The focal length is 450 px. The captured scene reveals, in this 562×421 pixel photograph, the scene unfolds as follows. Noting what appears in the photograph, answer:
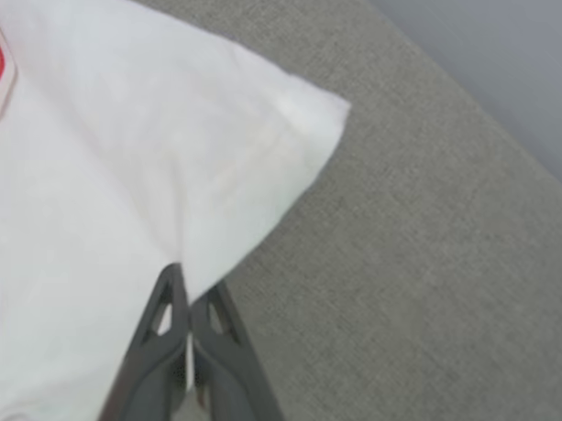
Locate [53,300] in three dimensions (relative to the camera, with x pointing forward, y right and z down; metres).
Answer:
(0.132, -0.073, 0.029)

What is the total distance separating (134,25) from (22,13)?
0.149 ft

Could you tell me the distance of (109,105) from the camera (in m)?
0.135

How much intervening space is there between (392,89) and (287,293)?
0.110 m

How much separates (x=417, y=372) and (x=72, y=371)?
0.141 metres

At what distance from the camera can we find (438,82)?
0.238 meters

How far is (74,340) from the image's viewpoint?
12.9 cm

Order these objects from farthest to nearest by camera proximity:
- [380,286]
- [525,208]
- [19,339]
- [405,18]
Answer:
[405,18], [525,208], [380,286], [19,339]

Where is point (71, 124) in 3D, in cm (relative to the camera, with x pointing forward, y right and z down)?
(14.1, -6.9, -2.9)

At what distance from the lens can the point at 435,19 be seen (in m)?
0.370

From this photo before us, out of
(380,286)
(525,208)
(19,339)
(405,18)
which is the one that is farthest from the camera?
(405,18)

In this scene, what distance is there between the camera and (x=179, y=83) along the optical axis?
13.1 centimetres

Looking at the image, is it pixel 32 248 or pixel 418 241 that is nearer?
pixel 32 248

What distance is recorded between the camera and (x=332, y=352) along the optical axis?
0.188 m

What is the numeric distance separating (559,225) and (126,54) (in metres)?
0.211

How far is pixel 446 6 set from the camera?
0.358 meters

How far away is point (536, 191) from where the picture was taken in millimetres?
239

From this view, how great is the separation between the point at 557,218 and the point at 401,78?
0.099m

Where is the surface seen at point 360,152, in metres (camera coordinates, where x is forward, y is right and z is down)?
(0.213, 0.034, -0.025)

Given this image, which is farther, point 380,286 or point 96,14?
point 380,286

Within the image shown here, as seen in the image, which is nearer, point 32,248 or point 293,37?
point 32,248

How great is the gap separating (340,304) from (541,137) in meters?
0.276

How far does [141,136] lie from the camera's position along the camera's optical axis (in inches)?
5.31
